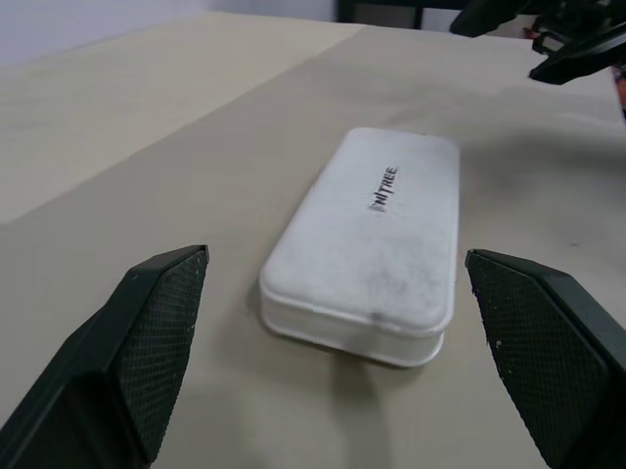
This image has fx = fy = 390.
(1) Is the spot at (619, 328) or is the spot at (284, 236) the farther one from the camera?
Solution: spot at (284, 236)
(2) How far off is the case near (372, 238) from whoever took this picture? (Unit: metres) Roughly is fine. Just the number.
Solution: 0.19
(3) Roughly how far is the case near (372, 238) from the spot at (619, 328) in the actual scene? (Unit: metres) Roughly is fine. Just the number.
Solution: 0.13
